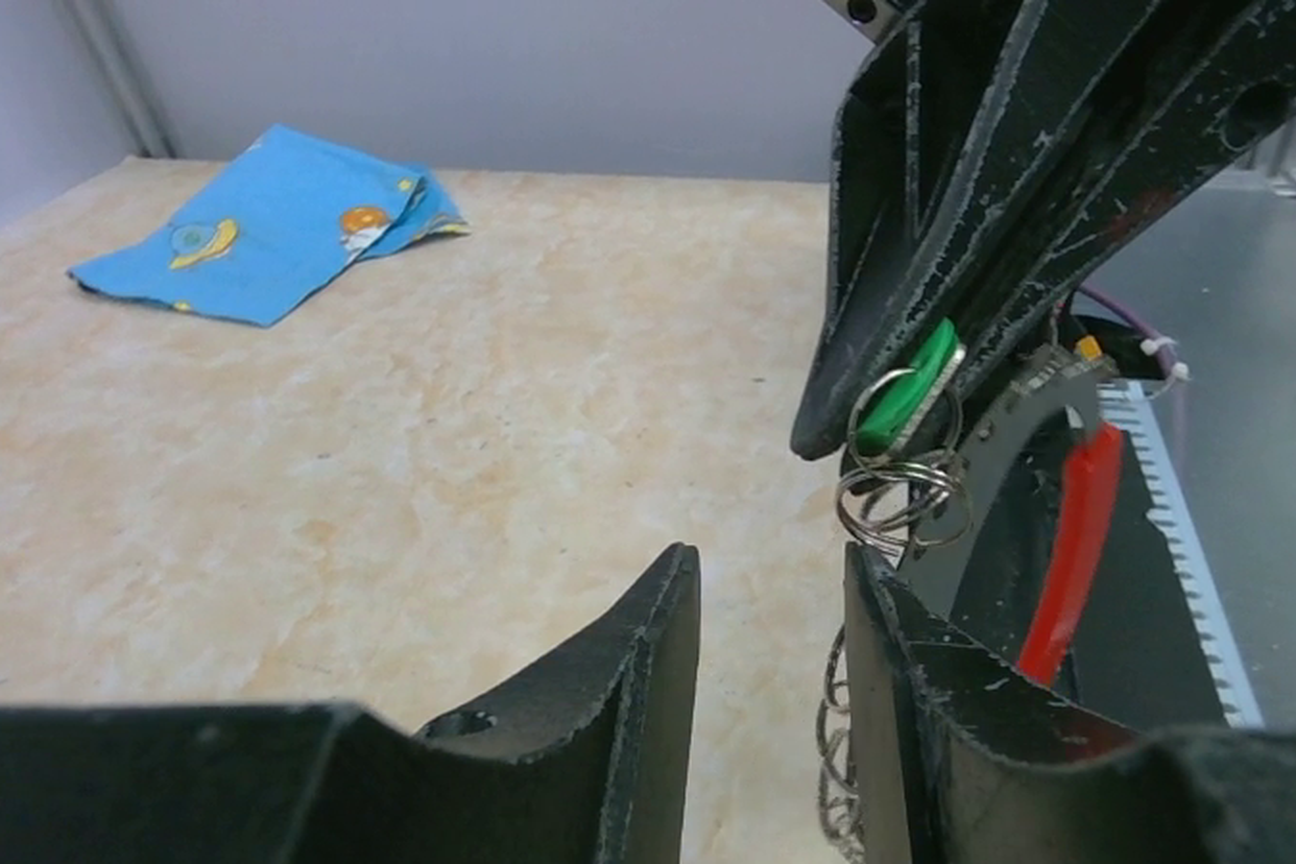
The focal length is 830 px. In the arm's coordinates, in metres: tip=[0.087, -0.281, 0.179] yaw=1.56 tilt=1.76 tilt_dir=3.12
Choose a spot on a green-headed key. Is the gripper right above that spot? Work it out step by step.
Green-headed key: at (920, 384)
Where the gripper would land: below the picture
Error right in the picture: about 0.024 m
Error up in the picture: about 0.002 m
Picture right, in the arm's axes = (cos(yaw), sin(yaw)) = (cos(1.56), sin(1.56)) = (0.011, 1.000)
Picture up, in the arm's axes = (-sin(yaw), cos(yaw)) = (-1.000, 0.011)
Move = error right * picture right + error up * picture up = 0.024 * (0.011, 1.000) + 0.002 * (-1.000, 0.011) = (-0.002, 0.024) m
Goal = tip + move = (0.087, -0.281) + (-0.002, 0.024) = (0.085, -0.257) m
Length of the move = sqrt((-0.002)^2 + 0.024^2) = 0.024 m
Lined up (within 0.02 m)? 0.024 >= 0.02, so no
